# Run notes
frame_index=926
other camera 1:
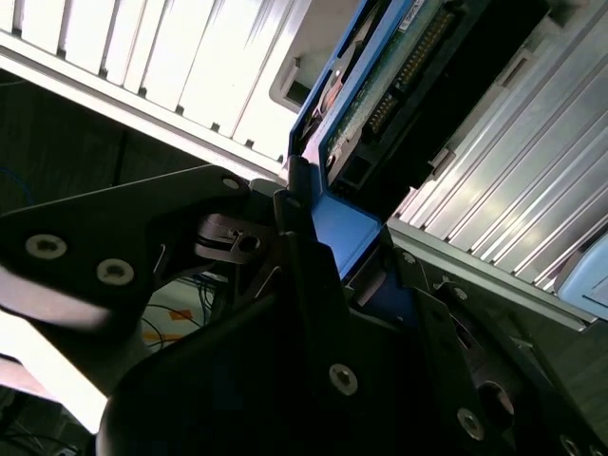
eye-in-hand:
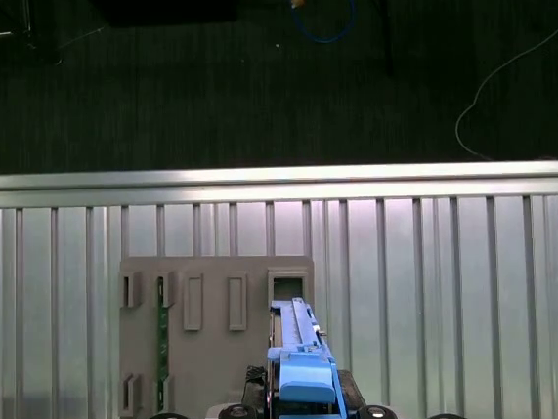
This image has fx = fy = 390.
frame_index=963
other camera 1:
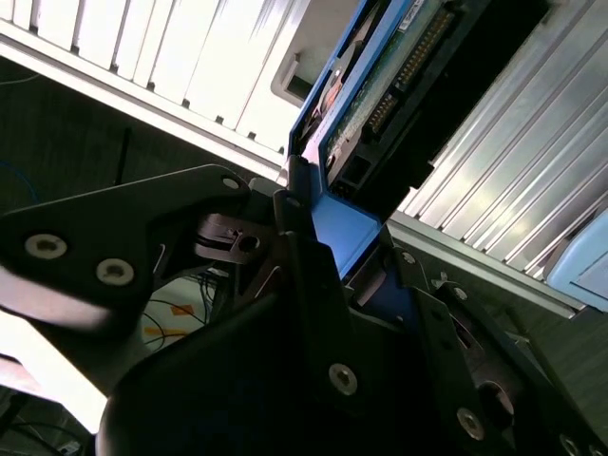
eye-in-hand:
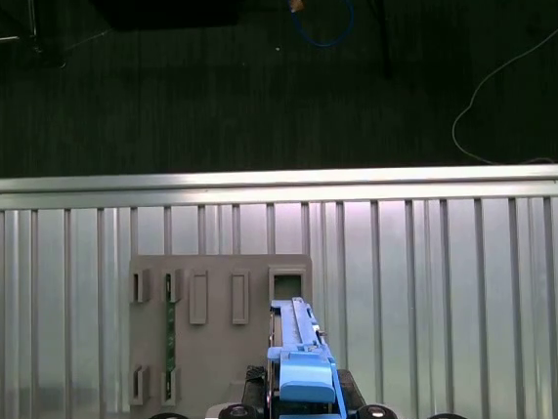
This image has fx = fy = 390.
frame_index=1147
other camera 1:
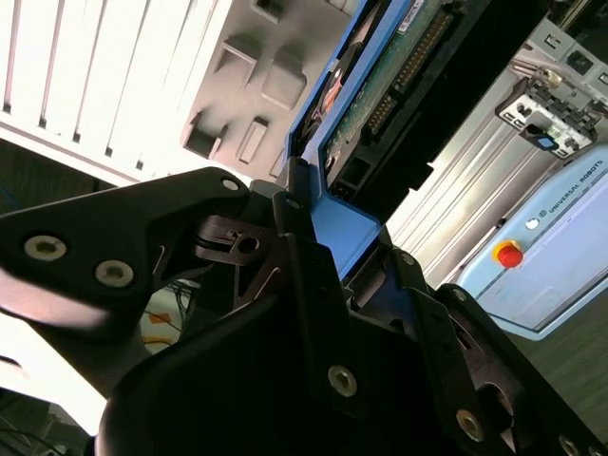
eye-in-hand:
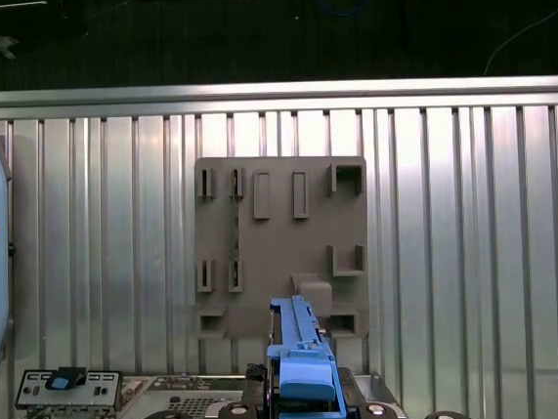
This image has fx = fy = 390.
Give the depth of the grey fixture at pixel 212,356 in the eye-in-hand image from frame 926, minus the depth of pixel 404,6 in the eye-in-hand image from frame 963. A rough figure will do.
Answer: -914 mm
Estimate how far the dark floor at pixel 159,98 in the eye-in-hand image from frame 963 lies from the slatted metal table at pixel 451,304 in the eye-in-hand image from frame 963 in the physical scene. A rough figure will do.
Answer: 1151 mm
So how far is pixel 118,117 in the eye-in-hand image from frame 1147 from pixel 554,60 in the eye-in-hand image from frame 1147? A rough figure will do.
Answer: 1481 mm
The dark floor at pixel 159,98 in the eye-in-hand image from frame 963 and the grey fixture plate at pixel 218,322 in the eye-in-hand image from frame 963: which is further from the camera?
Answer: the dark floor
